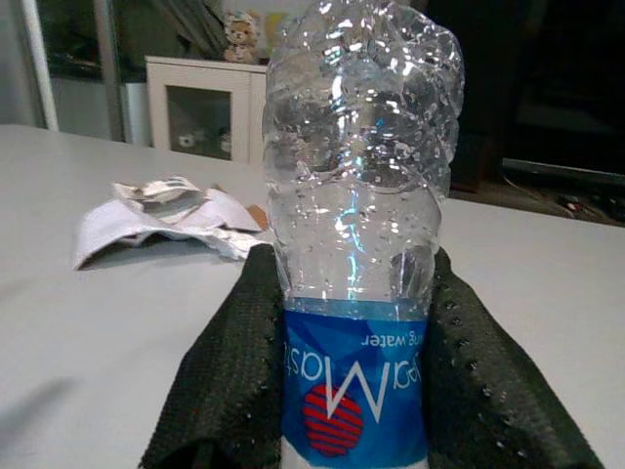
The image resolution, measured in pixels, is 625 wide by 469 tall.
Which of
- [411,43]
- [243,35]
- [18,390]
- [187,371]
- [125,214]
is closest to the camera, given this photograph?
[187,371]

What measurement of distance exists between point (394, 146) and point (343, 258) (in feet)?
0.08

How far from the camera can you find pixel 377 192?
7.5 cm

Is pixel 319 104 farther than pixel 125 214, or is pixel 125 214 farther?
pixel 125 214

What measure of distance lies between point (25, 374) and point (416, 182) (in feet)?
1.00

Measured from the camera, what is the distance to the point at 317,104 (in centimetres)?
7.9

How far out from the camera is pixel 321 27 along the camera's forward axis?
0.08 m

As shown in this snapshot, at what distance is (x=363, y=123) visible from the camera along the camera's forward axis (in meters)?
0.08

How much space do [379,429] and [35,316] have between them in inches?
13.83

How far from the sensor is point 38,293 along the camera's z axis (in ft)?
1.15

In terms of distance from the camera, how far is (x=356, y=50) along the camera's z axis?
0.08 meters

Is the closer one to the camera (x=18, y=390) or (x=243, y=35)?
(x=18, y=390)

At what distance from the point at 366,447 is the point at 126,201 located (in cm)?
47.4

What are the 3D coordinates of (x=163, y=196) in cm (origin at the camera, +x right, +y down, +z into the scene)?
(-19.7, -4.3, 51.9)

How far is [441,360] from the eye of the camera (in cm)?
6.5

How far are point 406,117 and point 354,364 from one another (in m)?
0.05

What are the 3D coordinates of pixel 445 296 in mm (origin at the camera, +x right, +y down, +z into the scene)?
(24, 12, 73)

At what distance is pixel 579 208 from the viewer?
107.8 centimetres

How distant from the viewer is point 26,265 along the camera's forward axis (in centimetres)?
39.2

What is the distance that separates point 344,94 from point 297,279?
3.7cm

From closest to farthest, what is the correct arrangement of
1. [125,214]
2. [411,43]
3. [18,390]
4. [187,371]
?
[187,371] < [411,43] < [18,390] < [125,214]

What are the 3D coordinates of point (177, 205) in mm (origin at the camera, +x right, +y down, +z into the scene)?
(-185, -32, 538)
